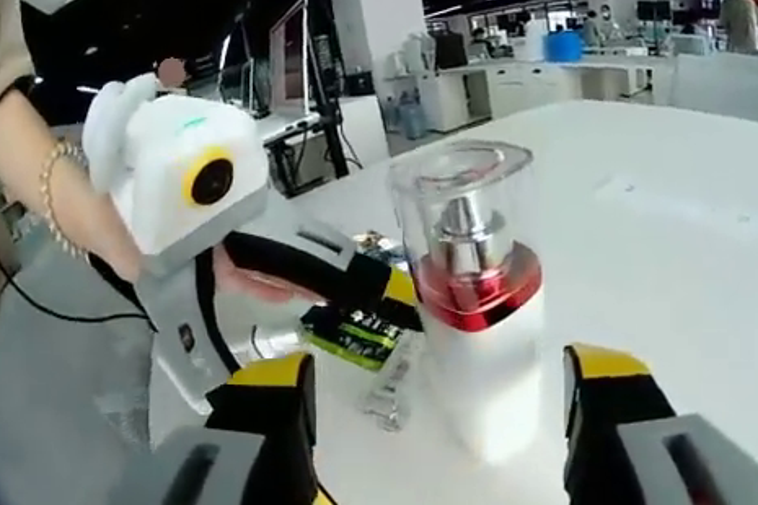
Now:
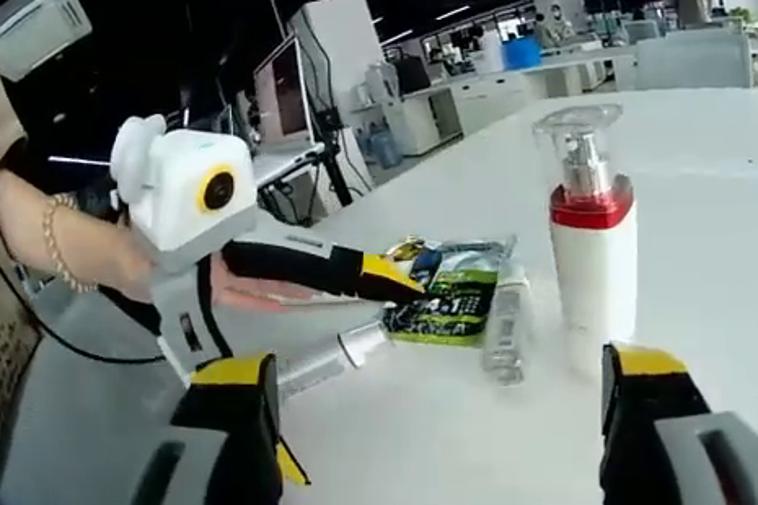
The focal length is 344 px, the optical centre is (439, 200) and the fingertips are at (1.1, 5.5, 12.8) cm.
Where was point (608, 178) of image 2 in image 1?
[498, 253]
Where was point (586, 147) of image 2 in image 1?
[466, 211]
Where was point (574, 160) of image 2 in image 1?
[446, 229]
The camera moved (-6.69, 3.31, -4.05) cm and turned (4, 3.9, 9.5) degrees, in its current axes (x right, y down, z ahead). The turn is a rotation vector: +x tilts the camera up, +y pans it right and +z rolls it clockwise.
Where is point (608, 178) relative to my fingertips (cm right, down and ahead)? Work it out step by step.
Same point in image 1: (498, 253)
Lens distortion: too large to triangulate
Estimated depth ≈ 14.1 cm
Right of the camera ≈ 7.6 cm
Down from the camera ≈ -1.0 cm
From the fingertips = (right, down, depth) − fingertips = (7.6, -1.0, 14.1) − (1.1, 5.5, 12.8) = (6.5, -6.5, 1.3) cm
Would the fingertips close on that exact spot? no
